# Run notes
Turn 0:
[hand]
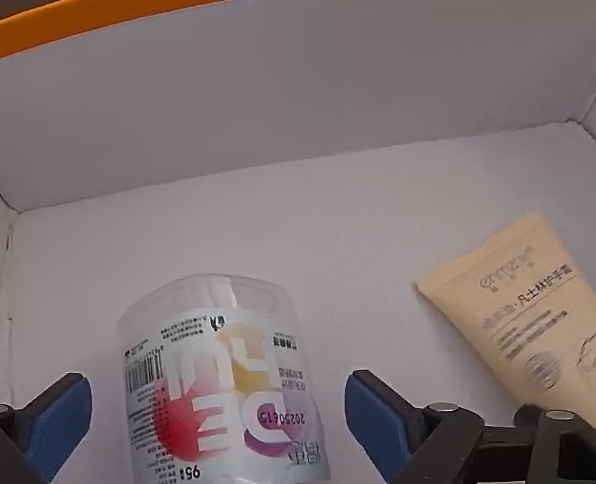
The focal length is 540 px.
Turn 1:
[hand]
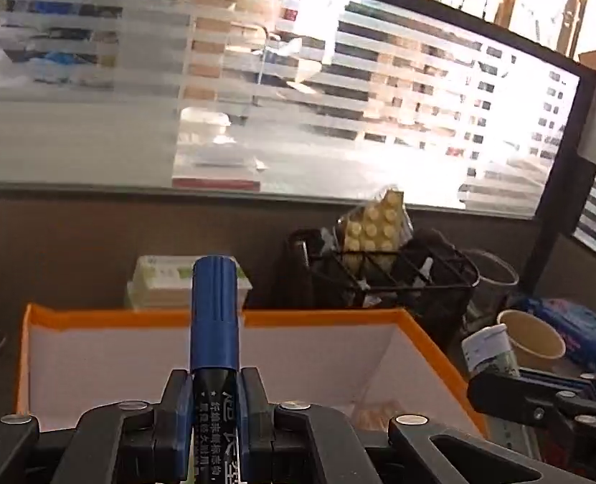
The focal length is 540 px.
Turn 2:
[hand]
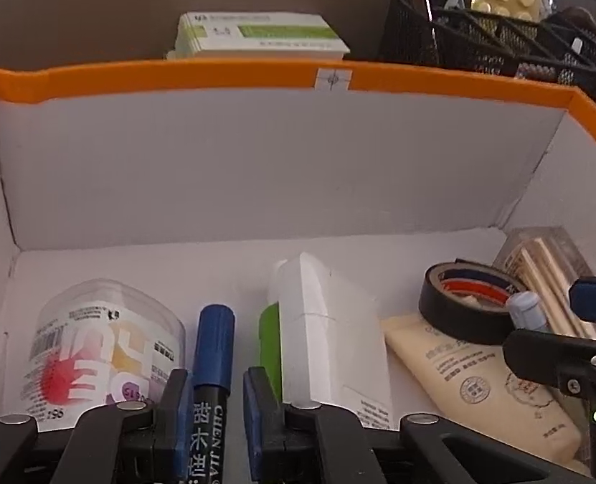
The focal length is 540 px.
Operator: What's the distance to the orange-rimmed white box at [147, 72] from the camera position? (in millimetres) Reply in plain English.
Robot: The distance between the lens and the orange-rimmed white box at [147, 72] is 190 mm.
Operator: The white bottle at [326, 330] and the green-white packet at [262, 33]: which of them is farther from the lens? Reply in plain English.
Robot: Between the white bottle at [326, 330] and the green-white packet at [262, 33], the more distant from the lens is the green-white packet.
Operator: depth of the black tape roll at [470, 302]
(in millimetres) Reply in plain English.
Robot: Along the camera's viewing axis, the black tape roll at [470, 302] is 229 mm out.
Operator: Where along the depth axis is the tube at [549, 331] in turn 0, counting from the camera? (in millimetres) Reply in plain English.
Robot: The tube at [549, 331] in turn 0 lies at roughly 172 mm from the camera.
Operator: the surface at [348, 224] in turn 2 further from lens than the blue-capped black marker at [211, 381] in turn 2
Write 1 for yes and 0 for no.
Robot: 1
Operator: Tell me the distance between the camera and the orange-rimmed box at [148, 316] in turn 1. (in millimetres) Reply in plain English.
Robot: The camera sees the orange-rimmed box at [148, 316] in turn 1 at a depth of 342 mm.
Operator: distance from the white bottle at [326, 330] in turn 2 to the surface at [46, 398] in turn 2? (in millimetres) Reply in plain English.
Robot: The segment joining the white bottle at [326, 330] in turn 2 and the surface at [46, 398] in turn 2 has a length of 100 mm.
